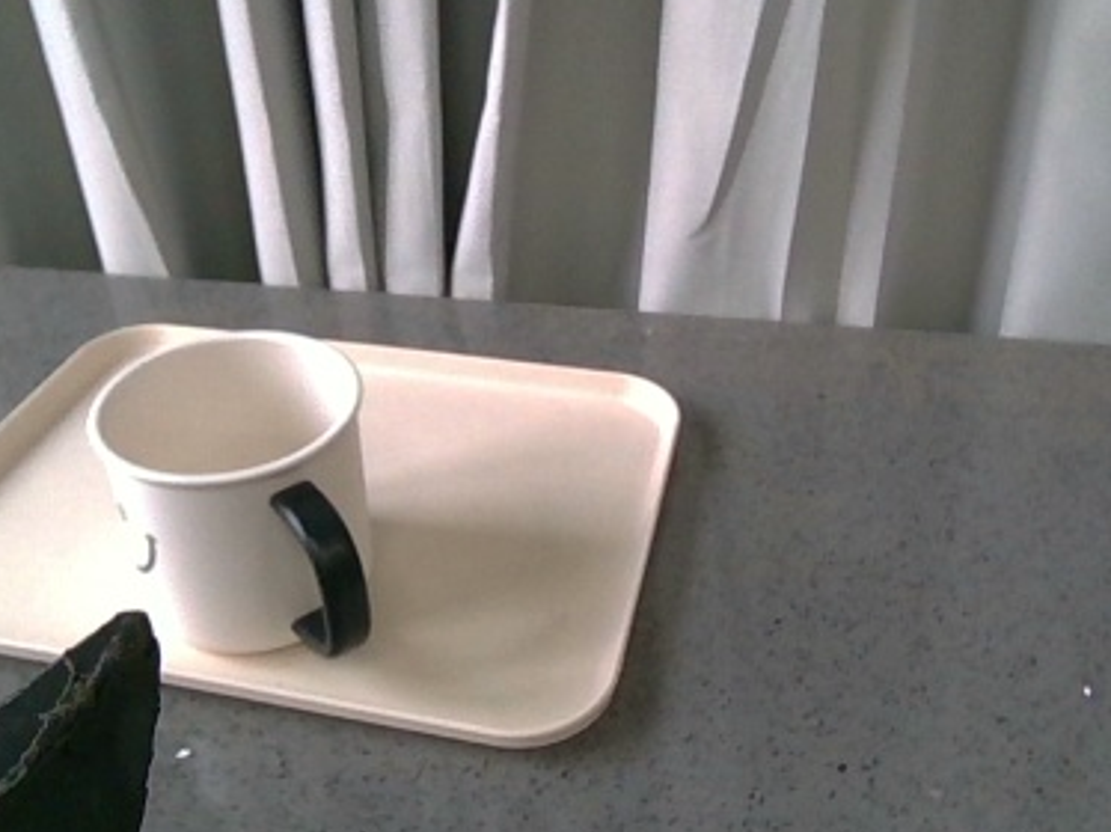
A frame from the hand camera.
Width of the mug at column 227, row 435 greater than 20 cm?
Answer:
No
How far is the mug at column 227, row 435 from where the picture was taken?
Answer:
458 mm
